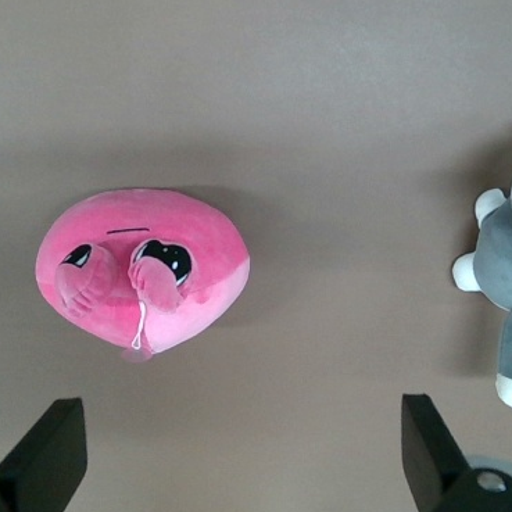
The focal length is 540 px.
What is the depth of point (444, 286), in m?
0.580
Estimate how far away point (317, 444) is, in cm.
61.7
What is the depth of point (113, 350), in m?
0.591
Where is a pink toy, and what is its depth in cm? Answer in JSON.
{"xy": [142, 267], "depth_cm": 38.5}
